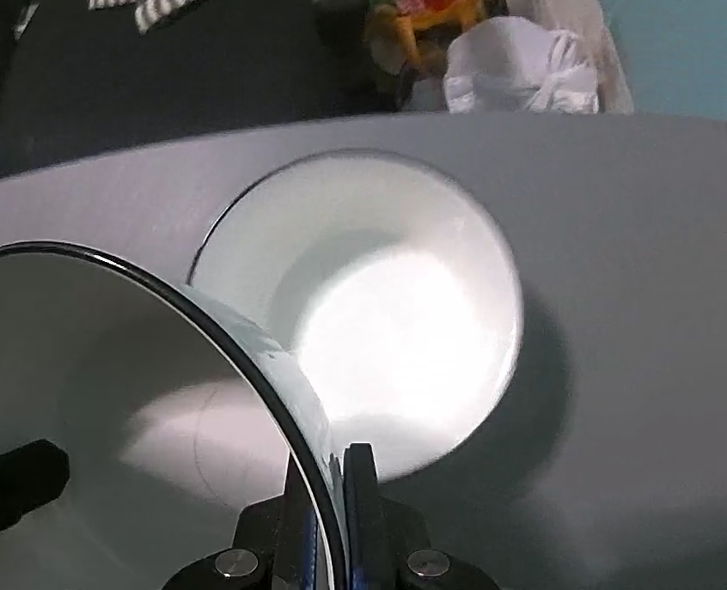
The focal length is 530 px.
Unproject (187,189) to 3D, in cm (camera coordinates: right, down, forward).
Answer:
(-8.4, -5.2, 24.4)

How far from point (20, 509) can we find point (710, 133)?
316mm

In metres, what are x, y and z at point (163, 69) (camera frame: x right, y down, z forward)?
(-0.214, -0.253, 0.519)

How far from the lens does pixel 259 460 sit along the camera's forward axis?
0.126 m

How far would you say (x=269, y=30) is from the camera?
51.0cm

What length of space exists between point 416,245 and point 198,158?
0.118 m

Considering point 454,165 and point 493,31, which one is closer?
point 454,165

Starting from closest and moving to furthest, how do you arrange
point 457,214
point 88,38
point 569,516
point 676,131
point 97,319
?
point 97,319, point 457,214, point 569,516, point 676,131, point 88,38

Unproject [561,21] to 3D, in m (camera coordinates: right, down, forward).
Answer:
(0.299, -0.407, 0.677)

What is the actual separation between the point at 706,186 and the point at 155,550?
0.272m

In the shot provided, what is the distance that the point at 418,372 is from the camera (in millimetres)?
209

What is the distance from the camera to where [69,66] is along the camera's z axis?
0.536m

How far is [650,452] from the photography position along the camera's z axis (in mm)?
200

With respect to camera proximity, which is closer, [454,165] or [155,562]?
[155,562]

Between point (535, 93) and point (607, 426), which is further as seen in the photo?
point (535, 93)

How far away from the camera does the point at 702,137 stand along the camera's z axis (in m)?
0.221

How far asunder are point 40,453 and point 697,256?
0.869 feet

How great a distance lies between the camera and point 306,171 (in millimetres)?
177

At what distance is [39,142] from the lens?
1.714ft

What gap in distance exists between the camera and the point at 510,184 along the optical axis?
22.7cm

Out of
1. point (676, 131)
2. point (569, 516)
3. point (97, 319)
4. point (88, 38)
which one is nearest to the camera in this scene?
point (97, 319)

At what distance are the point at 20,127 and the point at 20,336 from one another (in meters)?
0.581

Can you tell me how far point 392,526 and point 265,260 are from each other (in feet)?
0.425
